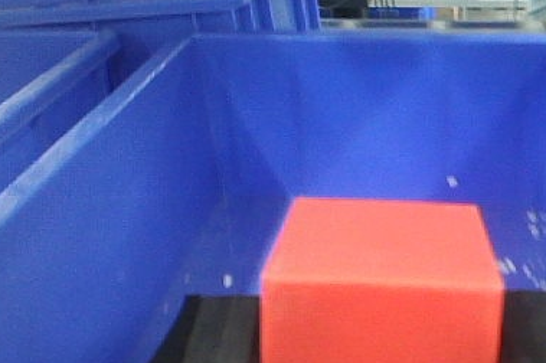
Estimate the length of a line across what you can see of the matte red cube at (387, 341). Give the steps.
Actual size ≈ 3.5 cm
Edges: (260, 334), (498, 348)
Size in the image = √((498 - 260)² + (348 - 334)²) = 238 px
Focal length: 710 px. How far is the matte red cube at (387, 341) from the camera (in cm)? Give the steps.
Depth = focal length × actual size / size in the image = 710 × 3.5 / 238 = 10.4 cm
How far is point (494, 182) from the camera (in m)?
0.673
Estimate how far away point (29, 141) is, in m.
0.532
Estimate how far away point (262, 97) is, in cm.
65.8
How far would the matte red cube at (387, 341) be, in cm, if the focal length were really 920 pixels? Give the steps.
Depth = focal length × actual size / size in the image = 920 × 3.5 / 238 = 13.5 cm
